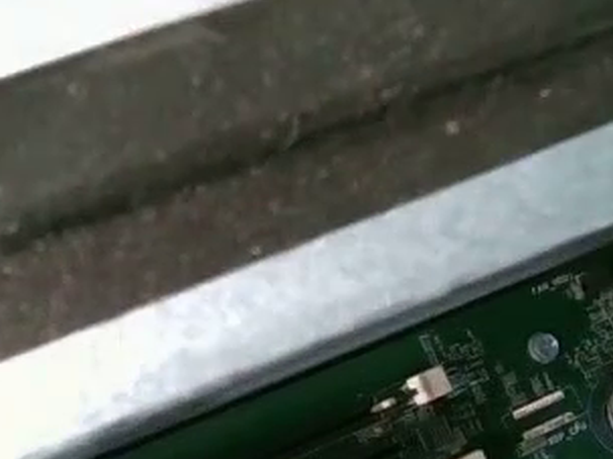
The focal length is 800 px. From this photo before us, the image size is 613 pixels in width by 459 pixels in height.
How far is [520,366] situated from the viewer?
0.207m

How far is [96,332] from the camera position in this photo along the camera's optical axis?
3.8 centimetres

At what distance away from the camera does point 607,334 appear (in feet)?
0.709

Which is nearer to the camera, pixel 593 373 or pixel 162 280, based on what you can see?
pixel 162 280

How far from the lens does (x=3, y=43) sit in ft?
0.738

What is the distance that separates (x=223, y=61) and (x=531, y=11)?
18 mm

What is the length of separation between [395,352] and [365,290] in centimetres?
16.2

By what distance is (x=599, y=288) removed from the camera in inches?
8.67

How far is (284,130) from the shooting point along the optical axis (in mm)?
42

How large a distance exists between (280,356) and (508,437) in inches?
6.82

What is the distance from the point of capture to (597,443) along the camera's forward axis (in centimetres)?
20.5

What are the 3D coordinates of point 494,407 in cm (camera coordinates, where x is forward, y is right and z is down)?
(20.2, 4.7, 4.4)

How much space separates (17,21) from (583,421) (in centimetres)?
18.8

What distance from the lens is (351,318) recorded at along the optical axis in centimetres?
4.2

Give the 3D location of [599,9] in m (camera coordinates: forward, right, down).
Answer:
(0.050, 0.016, -0.012)

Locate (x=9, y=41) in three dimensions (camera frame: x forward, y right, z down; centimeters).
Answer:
(22.5, -8.4, -5.3)

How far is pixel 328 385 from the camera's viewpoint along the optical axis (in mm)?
192

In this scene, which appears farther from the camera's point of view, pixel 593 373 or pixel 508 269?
pixel 593 373

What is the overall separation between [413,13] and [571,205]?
14mm

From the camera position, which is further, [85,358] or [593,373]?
[593,373]

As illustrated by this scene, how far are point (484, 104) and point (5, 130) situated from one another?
0.085 feet
